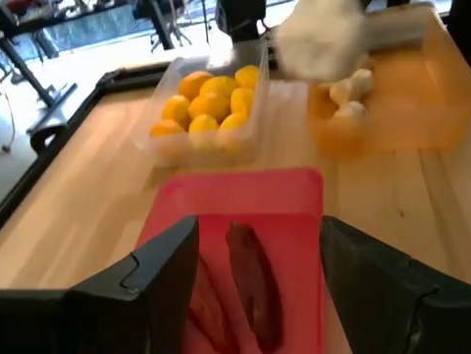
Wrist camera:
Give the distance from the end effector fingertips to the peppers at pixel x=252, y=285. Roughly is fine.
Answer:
about 21 centimeters
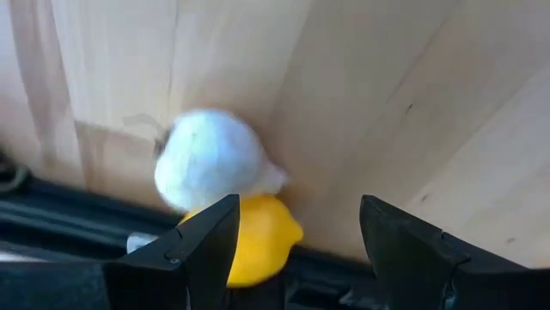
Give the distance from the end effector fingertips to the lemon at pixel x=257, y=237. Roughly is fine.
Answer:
about 4 centimeters
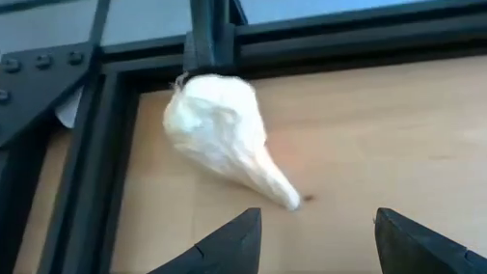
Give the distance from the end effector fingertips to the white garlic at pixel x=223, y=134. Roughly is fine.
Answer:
about 5 centimeters
